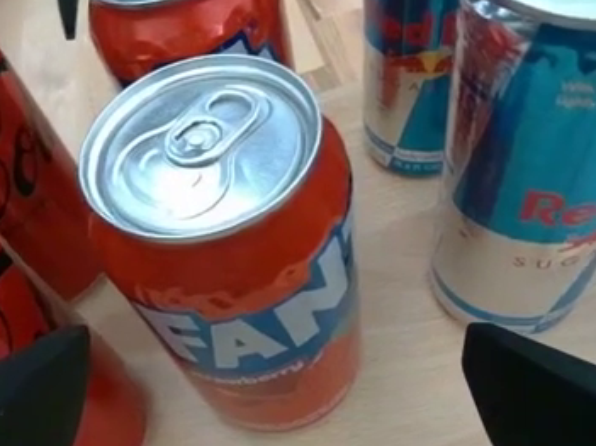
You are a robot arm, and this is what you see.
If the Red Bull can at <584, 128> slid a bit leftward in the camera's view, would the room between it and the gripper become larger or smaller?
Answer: smaller
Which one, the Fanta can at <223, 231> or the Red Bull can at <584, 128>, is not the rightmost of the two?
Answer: the Fanta can
